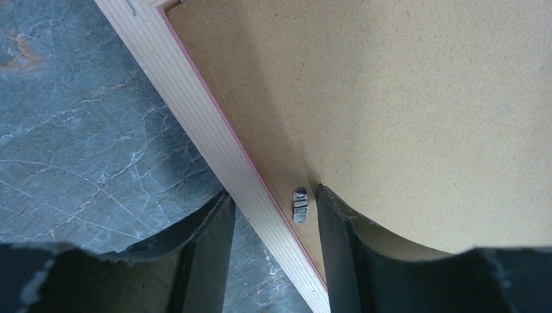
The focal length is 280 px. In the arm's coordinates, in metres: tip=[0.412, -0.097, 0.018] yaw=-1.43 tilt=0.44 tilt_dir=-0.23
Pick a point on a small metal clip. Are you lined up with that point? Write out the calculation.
Small metal clip: at (299, 193)
Going straight down, the gripper lands at: (275, 188)
Error right in the image ≈ 0.013 m
Error up in the image ≈ -0.005 m
Image right, in the arm's axes = (cos(yaw), sin(yaw)) = (cos(-1.43), sin(-1.43)) = (0.140, -0.990)
Image up, in the arm's axes = (-sin(yaw), cos(yaw)) = (0.990, 0.140)
Move = error right * image right + error up * image up = 0.013 * (0.140, -0.990) + (-0.005) * (0.990, 0.140) = (-0.003, -0.014) m
Goal = tip + move = (0.412, -0.097) + (-0.003, -0.014) = (0.409, -0.111) m
Length of the move = sqrt((-0.003)^2 + (-0.014)^2) = 0.014 m
Lined up (within 0.02 m)? 0.014 < 0.02, so yes
